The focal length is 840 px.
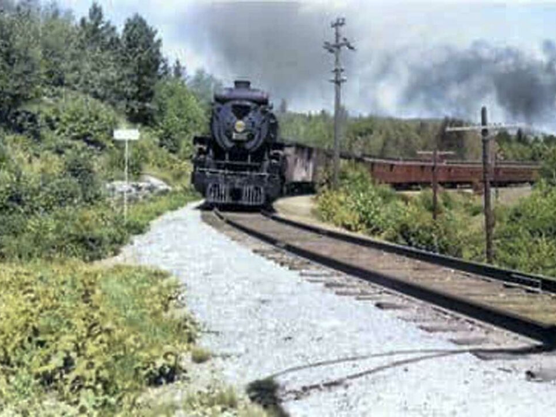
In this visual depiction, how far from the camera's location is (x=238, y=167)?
26934mm

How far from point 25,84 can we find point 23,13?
74.5 feet

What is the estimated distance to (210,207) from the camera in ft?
92.3

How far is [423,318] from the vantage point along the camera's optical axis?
7.84 metres

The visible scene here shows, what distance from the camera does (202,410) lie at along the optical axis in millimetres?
4717

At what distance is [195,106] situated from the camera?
7623 cm

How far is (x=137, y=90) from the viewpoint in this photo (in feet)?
219

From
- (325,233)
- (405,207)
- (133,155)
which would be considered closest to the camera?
(325,233)

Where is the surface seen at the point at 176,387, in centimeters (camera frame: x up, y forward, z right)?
(-112, 527, -63)

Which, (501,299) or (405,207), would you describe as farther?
(405,207)

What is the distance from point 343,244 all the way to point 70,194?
8.44m

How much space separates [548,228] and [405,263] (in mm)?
27258

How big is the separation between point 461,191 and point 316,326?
54.3m

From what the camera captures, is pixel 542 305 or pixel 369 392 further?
pixel 542 305

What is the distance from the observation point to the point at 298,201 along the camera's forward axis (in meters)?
36.9

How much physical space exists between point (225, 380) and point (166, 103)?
67.3m

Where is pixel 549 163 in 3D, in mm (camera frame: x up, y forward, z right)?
(3862, 72197, 23271)

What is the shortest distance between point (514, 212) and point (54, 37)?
35806 millimetres

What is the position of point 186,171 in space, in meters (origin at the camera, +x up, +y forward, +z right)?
(2.25, 51.20, -5.56)

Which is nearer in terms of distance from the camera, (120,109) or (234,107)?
(234,107)

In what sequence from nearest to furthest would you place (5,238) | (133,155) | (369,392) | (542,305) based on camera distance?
(369,392), (542,305), (5,238), (133,155)

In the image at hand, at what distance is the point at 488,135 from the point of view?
27521 mm

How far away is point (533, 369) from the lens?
5595 mm
